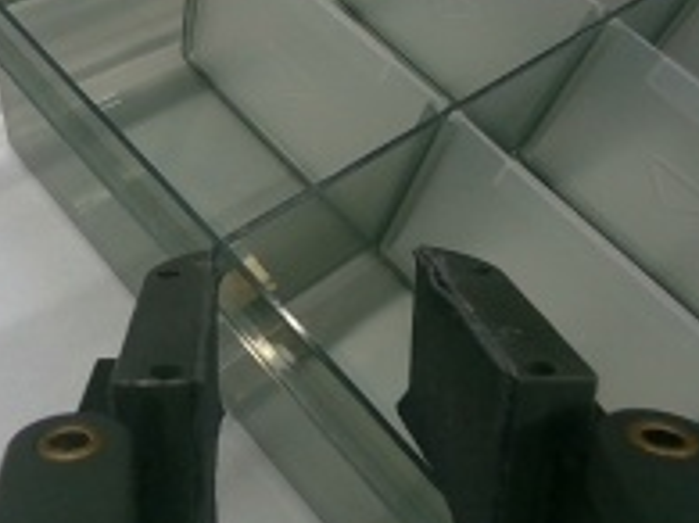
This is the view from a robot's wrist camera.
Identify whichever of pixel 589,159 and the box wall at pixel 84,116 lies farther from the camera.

Of pixel 589,159 and the box wall at pixel 84,116, the one sitting further away is pixel 589,159.

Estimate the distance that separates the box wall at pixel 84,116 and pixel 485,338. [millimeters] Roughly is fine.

The segment joining the box wall at pixel 84,116 and pixel 485,338 has a length of 58 millimeters.

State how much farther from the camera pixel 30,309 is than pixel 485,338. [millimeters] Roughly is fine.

The additional distance from the camera to pixel 30,309, beyond pixel 485,338, is 57 millimeters.

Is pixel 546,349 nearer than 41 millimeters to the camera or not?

No.

